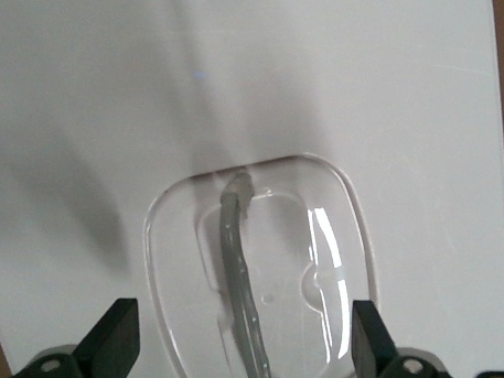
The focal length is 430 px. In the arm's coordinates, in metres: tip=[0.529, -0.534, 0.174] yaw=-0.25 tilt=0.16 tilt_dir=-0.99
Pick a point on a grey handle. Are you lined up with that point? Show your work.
Grey handle: at (238, 262)
Spot straight below the gripper: (241, 297)
Gap right in the image ≈ -0.001 m
Gap up in the image ≈ 0.017 m
Image right, in the arm's axes = (cos(yaw), sin(yaw)) = (cos(-0.25), sin(-0.25)) = (0.969, -0.247)
Image up, in the arm's axes = (-sin(yaw), cos(yaw)) = (0.247, 0.969)
Move = gap right × image right + gap up × image up = -0.001 × (0.969, -0.247) + 0.017 × (0.247, 0.969) = (0.003, 0.017) m
Goal = tip + move = (0.529, -0.534) + (0.003, 0.017) = (0.532, -0.517) m
Length of the move = √(0.003² + 0.017²) = 0.017 m
Lined up (within 0.02 m)? 0.017 < 0.02, so yes
